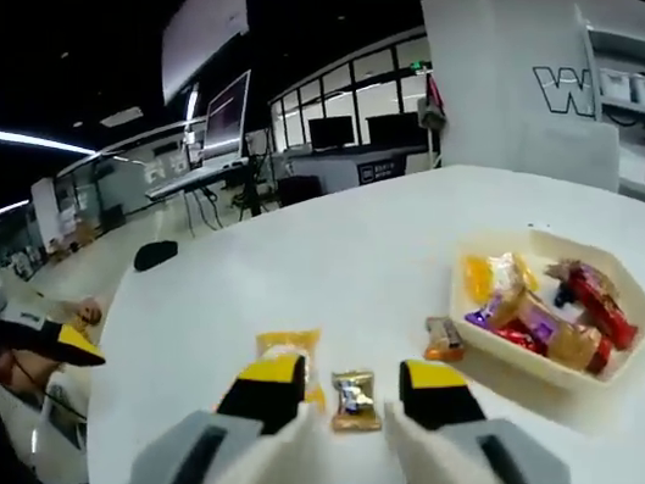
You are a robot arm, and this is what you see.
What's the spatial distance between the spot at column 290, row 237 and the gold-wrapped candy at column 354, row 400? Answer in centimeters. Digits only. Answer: 31.2
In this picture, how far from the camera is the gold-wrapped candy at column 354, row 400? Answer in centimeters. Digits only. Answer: 12.7
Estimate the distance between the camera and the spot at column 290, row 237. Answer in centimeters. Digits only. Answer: 41.5
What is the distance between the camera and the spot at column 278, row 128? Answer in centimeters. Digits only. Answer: 561.6
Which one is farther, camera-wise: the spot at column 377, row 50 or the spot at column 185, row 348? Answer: spot at column 377, row 50
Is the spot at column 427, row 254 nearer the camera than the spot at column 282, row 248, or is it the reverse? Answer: spot at column 427, row 254
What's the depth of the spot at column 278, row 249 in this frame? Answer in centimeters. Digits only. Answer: 37.7
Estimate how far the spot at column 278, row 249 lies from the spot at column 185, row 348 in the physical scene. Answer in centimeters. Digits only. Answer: 20.9
